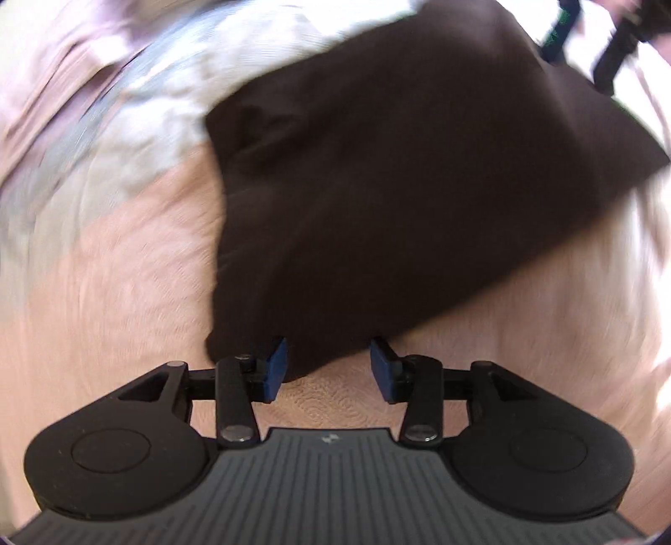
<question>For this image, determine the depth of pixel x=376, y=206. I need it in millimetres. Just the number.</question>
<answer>183</answer>
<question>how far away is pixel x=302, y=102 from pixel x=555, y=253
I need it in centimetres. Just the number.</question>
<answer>20.6</answer>
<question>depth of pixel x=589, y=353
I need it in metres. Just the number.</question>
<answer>0.130</answer>
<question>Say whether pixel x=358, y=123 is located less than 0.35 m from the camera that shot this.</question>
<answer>Yes.</answer>
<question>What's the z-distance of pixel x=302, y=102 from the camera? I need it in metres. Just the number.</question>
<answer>0.210</answer>
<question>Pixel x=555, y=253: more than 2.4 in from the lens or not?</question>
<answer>Yes.</answer>
